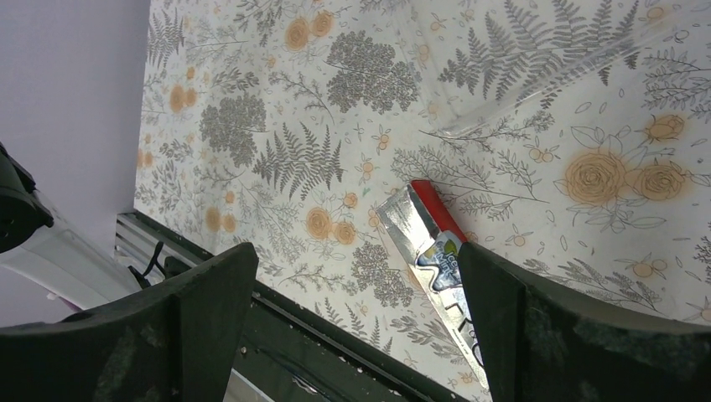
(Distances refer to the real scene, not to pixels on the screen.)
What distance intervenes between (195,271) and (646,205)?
312 millimetres

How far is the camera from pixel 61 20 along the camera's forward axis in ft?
1.921

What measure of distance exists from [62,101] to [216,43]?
1.042 feet

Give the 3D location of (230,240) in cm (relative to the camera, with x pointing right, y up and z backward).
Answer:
(-19.4, -5.4, -55.0)

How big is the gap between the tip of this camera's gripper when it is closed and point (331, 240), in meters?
0.295

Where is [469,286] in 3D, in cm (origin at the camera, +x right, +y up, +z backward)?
(4.2, -3.1, -13.7)

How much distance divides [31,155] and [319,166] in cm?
55.1

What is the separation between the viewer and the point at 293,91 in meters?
0.463

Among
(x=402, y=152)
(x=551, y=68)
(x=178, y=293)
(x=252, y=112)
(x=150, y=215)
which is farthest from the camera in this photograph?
(x=150, y=215)

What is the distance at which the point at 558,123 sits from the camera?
0.986 ft

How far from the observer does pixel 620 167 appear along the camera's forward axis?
0.278m

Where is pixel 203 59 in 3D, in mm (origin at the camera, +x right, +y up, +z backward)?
(-245, 229, -566)

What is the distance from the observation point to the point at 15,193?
0.276 metres

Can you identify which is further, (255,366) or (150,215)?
(150,215)

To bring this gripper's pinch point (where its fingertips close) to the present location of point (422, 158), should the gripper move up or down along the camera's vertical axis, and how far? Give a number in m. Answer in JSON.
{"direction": "up", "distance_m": 0.066}

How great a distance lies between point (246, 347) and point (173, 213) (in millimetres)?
274

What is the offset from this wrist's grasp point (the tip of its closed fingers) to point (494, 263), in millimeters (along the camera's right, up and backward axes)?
(43, 0, 36)

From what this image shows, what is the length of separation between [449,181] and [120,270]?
398 millimetres

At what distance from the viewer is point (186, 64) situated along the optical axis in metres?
0.591

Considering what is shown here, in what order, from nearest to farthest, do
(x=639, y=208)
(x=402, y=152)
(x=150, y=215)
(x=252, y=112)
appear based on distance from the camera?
1. (x=639, y=208)
2. (x=402, y=152)
3. (x=252, y=112)
4. (x=150, y=215)

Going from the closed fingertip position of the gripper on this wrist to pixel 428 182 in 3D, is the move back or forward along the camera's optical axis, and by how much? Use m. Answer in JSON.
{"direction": "forward", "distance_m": 0.210}

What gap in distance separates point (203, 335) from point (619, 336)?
0.096 metres

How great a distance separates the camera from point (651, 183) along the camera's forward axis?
0.881 ft

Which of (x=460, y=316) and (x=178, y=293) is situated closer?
(x=178, y=293)

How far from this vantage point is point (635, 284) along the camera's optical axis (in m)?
0.277

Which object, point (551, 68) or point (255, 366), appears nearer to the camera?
point (551, 68)

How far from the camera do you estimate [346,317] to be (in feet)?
1.425
